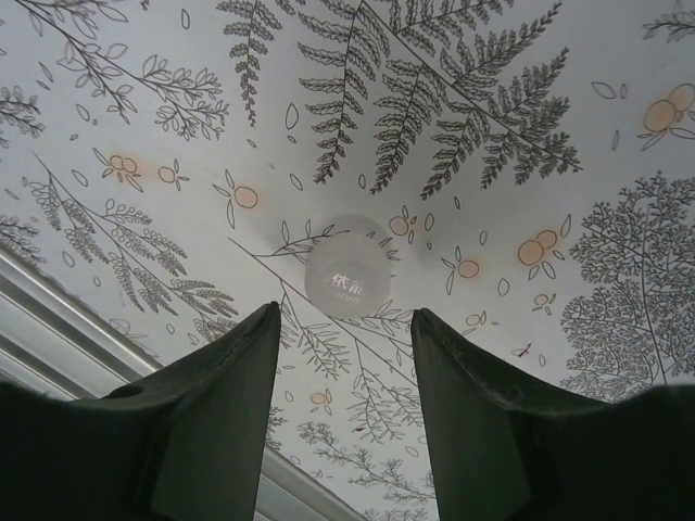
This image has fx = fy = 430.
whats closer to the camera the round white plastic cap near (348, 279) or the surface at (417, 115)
The surface at (417, 115) is nearer the lens.
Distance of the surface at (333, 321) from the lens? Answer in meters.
About 0.181 m from the camera.
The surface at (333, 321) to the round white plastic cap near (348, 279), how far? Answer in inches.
approx 1.1 in
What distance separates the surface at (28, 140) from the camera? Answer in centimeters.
Looks like 14.2 cm.
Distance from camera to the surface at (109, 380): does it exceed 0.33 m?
no
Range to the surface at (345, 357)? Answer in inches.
Around 7.6 in.
